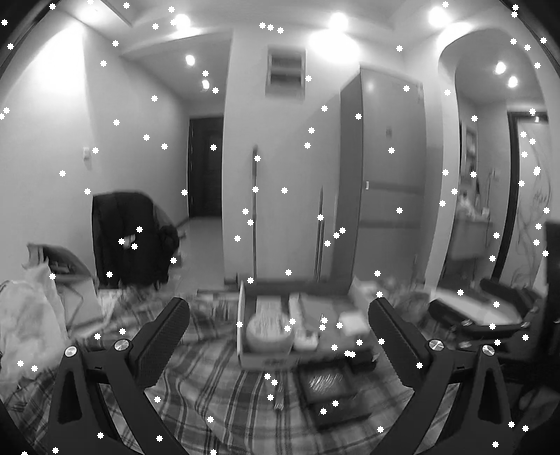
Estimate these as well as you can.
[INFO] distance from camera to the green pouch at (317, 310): 37.4 cm
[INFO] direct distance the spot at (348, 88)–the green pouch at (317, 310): 158.2 cm
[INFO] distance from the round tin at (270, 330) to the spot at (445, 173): 176.9 cm
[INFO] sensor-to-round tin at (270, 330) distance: 28.6 cm
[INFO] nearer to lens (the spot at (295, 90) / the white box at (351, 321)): The white box at (351, 321)
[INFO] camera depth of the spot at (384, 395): 20.6 cm
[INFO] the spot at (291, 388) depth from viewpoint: 23.2 cm
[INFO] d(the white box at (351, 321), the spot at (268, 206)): 142.3 cm
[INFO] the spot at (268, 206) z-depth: 169.5 cm
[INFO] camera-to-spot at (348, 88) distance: 126.2 cm
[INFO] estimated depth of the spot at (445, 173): 127.4 cm
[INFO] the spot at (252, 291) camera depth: 41.7 cm
